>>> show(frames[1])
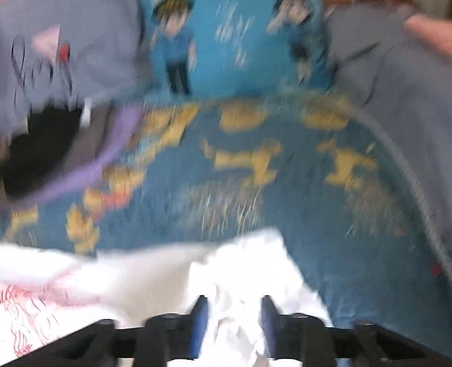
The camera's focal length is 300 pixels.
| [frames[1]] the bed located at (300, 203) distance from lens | 369 mm |
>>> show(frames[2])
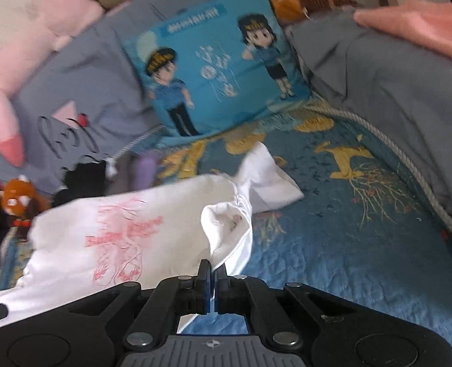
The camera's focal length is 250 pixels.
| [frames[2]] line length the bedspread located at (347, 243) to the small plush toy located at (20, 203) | 916 mm |
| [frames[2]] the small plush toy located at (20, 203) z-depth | 629 mm |
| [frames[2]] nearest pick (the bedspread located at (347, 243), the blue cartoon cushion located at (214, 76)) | the bedspread |
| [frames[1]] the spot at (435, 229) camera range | 298 mm |
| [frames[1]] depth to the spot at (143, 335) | 73 mm |
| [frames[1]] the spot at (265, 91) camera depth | 577 mm |
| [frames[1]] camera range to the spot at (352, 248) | 310 mm |
